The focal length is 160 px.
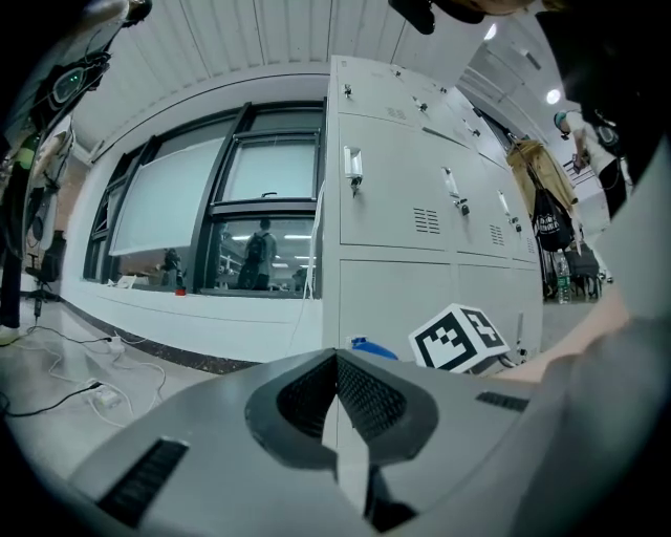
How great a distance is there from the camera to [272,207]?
1.065m

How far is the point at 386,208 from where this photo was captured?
13.14 inches

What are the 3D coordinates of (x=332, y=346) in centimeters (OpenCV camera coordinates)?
(-0.3, 14.2, 28.0)

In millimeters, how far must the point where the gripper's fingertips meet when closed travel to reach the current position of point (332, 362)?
17

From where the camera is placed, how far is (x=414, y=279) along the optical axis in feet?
1.030

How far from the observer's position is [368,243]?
1.039 ft

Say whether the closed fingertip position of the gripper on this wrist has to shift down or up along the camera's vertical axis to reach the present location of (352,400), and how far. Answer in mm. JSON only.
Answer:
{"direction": "down", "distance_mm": 28}

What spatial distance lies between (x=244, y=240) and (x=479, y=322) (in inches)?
52.23

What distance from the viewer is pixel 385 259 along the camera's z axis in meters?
0.315

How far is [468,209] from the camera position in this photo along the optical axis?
0.317 meters

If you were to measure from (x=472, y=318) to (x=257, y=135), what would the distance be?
1.890 metres

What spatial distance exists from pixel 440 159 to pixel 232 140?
1.773m

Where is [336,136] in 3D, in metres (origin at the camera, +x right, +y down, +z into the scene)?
(0.004, -0.366, 0.358)

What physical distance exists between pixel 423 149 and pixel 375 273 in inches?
16.99

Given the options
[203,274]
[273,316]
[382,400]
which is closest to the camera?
[382,400]

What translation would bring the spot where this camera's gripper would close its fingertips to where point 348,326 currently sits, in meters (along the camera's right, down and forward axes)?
(0.019, 0.052, 0.179)

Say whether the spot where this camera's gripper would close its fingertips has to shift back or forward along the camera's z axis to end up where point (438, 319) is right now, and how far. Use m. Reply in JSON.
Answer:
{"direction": "forward", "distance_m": 0.039}

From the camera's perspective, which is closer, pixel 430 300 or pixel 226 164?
pixel 430 300

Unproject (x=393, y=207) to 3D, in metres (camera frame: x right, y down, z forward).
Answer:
(0.135, -0.145, 0.336)

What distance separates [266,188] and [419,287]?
132.1cm

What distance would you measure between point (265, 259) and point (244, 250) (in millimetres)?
192

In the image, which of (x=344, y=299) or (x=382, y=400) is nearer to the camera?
(x=382, y=400)

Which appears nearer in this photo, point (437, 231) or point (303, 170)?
point (437, 231)

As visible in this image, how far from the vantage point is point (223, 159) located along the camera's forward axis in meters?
1.091

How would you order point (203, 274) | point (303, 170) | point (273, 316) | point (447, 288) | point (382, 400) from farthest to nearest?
point (303, 170), point (203, 274), point (273, 316), point (447, 288), point (382, 400)

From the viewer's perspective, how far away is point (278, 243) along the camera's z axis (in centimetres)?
112.7

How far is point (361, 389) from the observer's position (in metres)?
0.079
